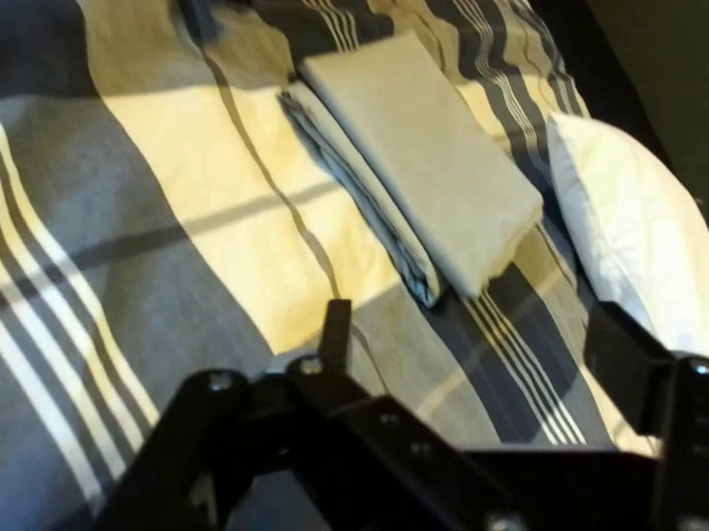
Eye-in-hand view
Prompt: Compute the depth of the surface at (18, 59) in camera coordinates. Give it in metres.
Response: Approximately 0.244 m

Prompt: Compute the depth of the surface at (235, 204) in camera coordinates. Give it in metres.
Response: Approximately 0.300 m

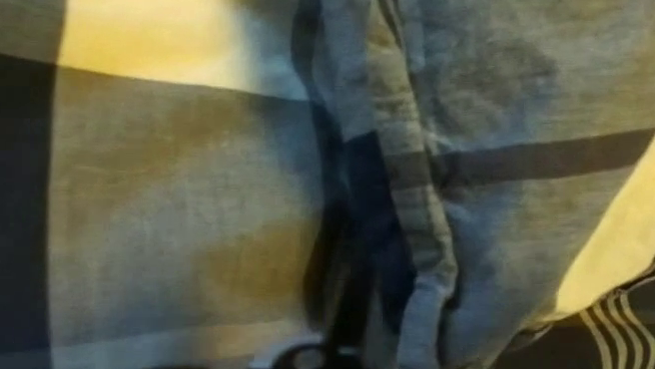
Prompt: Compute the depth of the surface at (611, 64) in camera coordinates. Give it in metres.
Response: Approximately 0.193 m

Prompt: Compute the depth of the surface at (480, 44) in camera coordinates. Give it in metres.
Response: Approximately 0.193 m

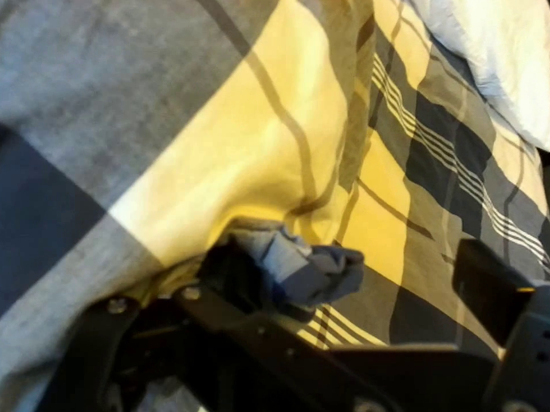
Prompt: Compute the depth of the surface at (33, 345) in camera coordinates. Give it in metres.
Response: Approximately 0.102 m

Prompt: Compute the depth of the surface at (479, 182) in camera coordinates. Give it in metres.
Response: Approximately 0.602 m

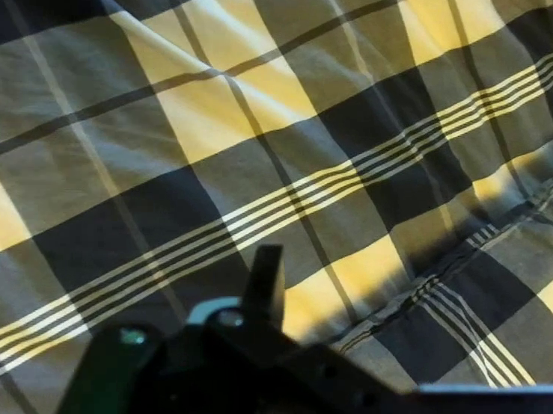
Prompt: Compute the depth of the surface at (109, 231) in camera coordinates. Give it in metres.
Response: Approximately 0.529 m

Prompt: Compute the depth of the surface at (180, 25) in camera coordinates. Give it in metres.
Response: Approximately 0.541 m

